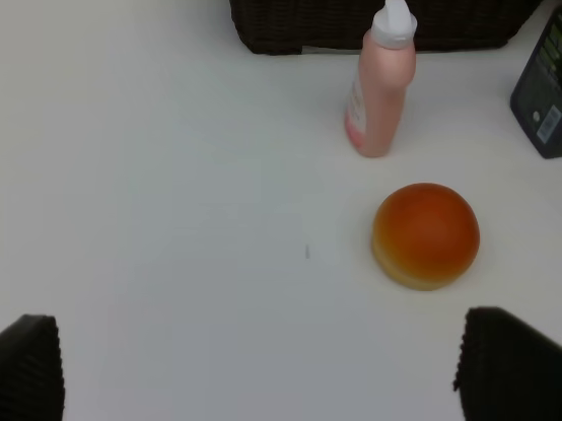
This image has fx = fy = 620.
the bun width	7 centimetres
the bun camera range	39 centimetres
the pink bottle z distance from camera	42 centimetres
